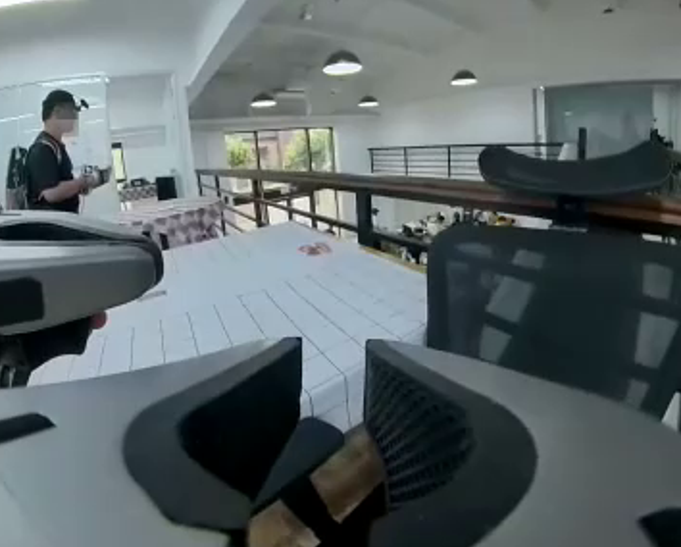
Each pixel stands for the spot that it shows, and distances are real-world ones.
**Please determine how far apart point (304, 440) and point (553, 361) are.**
43.4 centimeters

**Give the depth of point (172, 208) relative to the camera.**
214.7 centimeters

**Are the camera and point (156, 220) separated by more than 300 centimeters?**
no

